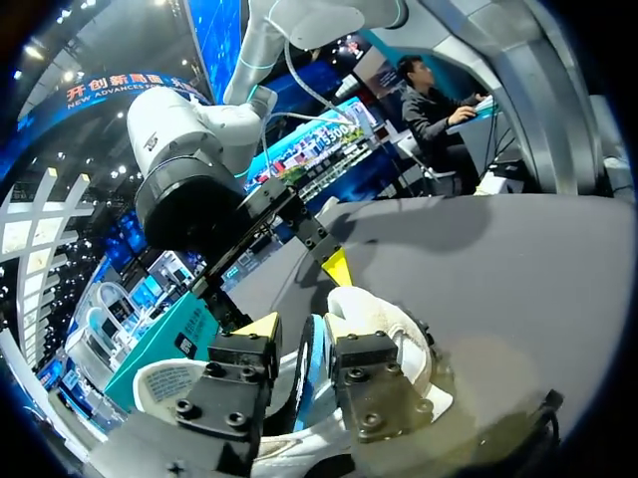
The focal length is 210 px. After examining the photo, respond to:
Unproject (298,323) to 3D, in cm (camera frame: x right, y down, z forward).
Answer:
(-2.2, 14.3, 33.5)

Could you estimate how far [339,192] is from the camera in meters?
2.46

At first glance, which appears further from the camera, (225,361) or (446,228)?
(446,228)

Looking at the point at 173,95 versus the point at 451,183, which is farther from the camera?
the point at 451,183

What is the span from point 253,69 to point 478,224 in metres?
0.56

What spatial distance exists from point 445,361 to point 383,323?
101 mm

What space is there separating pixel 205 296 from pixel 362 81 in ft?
16.98

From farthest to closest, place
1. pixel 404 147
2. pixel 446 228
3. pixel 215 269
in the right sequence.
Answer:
pixel 404 147
pixel 446 228
pixel 215 269

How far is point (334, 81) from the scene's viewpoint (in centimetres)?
209.3

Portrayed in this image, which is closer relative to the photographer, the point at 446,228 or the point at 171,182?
the point at 171,182

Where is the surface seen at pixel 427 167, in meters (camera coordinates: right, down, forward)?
(0.874, -0.536, 1.369)

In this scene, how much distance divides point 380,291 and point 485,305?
151 mm

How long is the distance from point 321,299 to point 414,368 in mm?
273

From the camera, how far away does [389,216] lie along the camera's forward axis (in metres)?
0.45

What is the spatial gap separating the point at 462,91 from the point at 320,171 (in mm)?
1805

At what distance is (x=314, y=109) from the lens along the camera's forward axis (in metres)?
2.34

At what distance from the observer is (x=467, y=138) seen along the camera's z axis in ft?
2.45

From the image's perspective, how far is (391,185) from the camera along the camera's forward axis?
8.638 ft

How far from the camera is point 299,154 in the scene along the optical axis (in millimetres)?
2361

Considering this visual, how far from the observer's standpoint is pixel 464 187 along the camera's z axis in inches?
45.42

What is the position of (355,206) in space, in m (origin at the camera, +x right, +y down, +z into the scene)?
(0.147, -0.107, 0.700)

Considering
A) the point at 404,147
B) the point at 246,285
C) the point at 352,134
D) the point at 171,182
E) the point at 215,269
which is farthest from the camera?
the point at 352,134

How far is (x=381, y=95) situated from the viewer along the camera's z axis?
3786 mm
